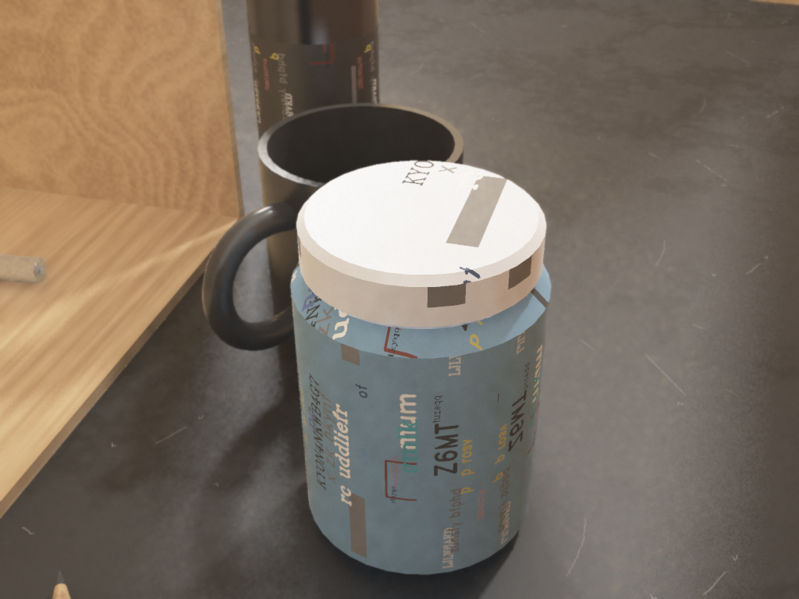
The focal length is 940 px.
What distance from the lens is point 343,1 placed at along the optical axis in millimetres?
352

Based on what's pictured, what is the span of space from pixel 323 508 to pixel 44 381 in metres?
0.127

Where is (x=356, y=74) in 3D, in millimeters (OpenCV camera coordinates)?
(-17, -89, 370)

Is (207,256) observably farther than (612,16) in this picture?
No

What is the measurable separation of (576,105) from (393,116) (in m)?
0.224

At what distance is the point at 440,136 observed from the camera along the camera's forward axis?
34.6cm

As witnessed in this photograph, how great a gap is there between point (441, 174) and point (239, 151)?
27.0 centimetres

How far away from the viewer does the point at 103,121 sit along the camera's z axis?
0.421 m

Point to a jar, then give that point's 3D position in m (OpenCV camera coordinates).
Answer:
[420, 361], at (0.005, 0.014, 0.219)

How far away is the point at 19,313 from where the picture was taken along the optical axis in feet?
1.207

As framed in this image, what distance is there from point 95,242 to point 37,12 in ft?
0.327

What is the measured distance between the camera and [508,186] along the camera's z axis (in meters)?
0.246

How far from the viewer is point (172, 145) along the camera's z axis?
0.418 metres

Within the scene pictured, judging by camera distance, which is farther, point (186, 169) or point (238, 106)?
point (238, 106)

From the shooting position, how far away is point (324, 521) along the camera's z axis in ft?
0.881

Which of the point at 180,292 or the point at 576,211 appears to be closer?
the point at 180,292

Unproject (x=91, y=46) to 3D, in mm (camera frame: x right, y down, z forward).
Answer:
(-131, -108, 401)

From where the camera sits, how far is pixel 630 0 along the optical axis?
72.1 centimetres
